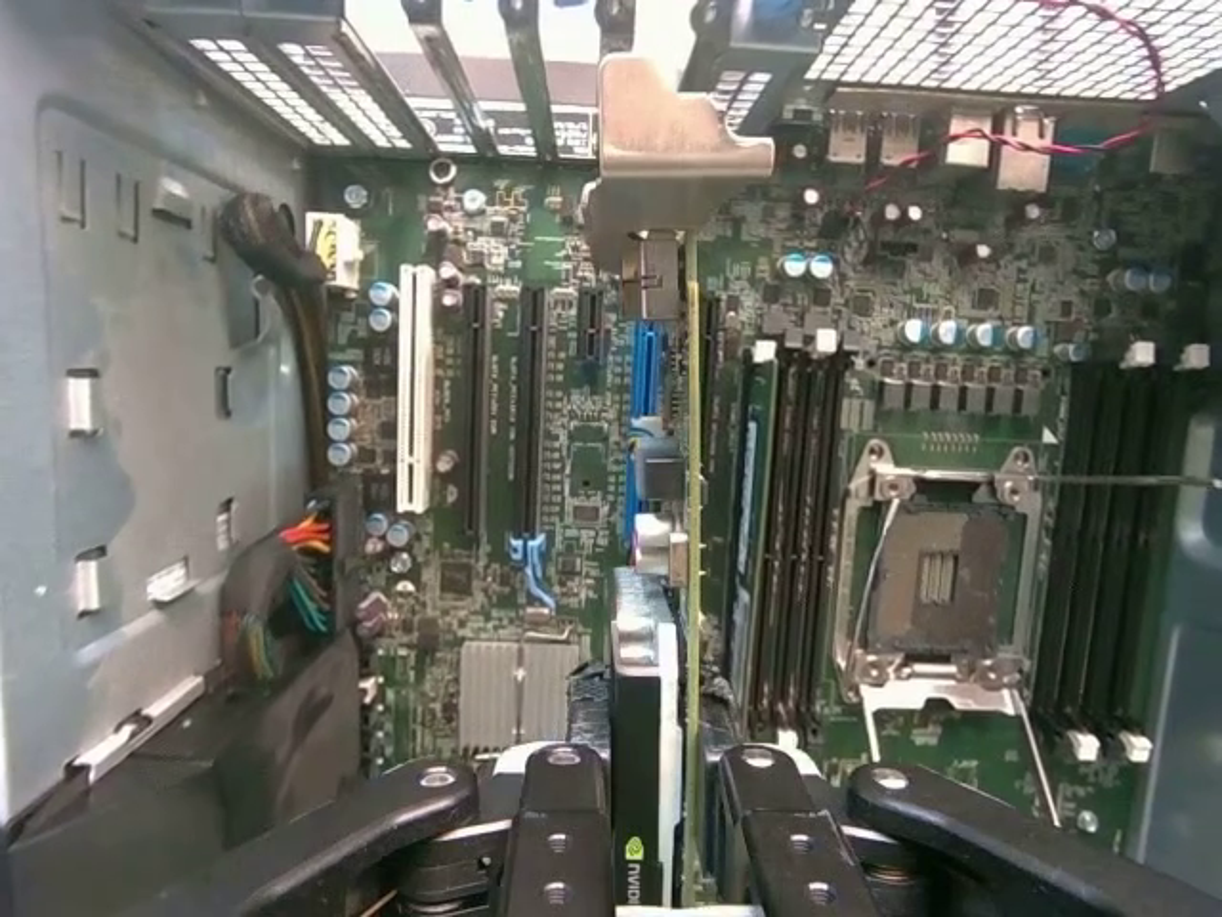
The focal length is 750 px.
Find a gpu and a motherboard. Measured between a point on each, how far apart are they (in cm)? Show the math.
Gpu: pixel (646, 725), depth ≈ 11.8 cm
Motherboard: pixel (499, 574), depth ≈ 28.3 cm
Difference across the image ≈ 4.7 cm
Depth difference = 28.3 - 11.8 = 16.5 cm
Distance = √(difference across the image² + depth difference²) = √(4.7² + 16.5²) = 17.2 cm
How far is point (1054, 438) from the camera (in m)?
0.28
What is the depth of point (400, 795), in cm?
9.4
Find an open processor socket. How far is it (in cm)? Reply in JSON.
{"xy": [938, 574], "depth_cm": 28.7}
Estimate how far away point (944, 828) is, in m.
0.09
